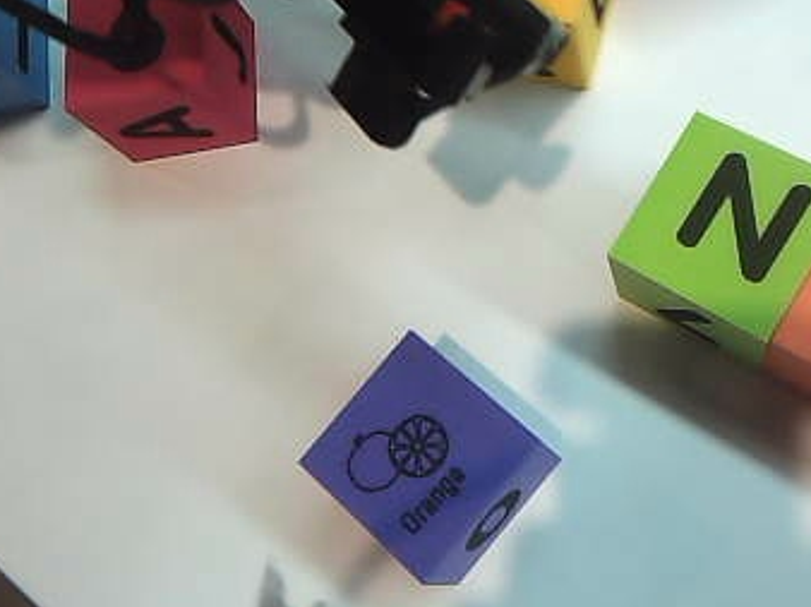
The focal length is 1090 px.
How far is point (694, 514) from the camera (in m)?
0.344
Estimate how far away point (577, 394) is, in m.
0.364
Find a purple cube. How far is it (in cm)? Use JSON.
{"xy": [423, 457], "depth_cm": 31.9}
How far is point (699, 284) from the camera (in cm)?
31.2
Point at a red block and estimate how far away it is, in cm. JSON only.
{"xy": [188, 101], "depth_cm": 38.4}
